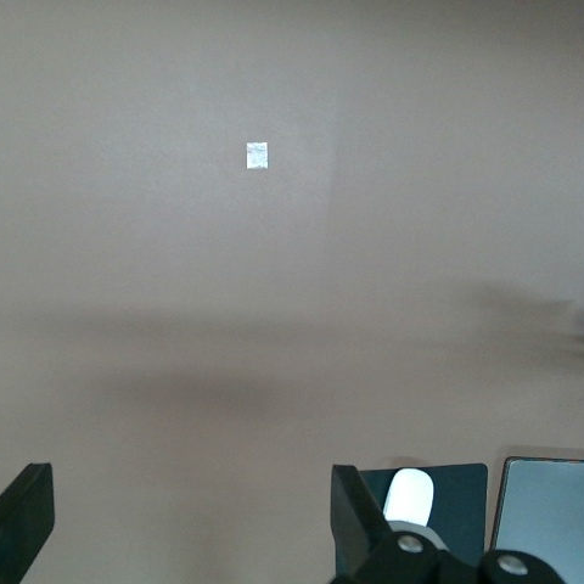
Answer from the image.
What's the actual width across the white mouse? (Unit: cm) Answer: It's about 5.9 cm across.
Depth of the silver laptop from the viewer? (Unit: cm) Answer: About 62.8 cm.
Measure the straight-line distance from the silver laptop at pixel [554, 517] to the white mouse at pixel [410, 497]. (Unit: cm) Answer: Somewhere around 20.3 cm.
